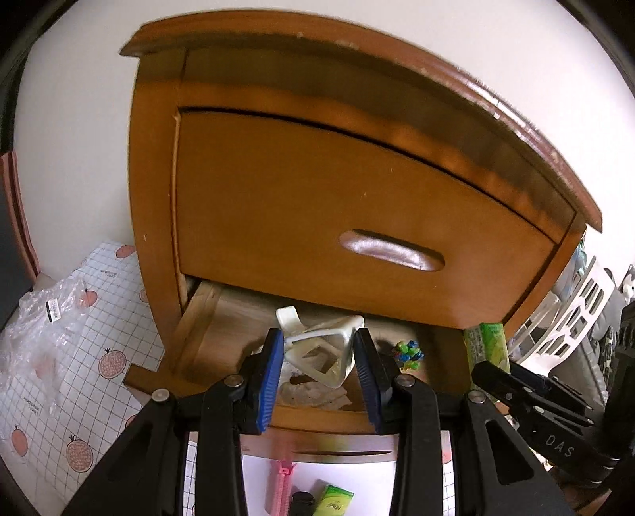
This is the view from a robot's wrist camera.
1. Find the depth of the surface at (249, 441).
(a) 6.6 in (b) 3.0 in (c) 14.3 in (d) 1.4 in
(a)
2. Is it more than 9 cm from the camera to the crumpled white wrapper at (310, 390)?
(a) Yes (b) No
(a)
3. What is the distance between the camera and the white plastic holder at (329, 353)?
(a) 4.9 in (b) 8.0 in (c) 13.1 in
(a)
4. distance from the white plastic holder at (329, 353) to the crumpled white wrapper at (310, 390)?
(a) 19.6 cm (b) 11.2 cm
(b)
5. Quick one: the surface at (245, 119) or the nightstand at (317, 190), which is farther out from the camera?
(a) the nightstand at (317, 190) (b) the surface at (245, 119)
(a)
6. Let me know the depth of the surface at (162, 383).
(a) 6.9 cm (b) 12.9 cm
(b)
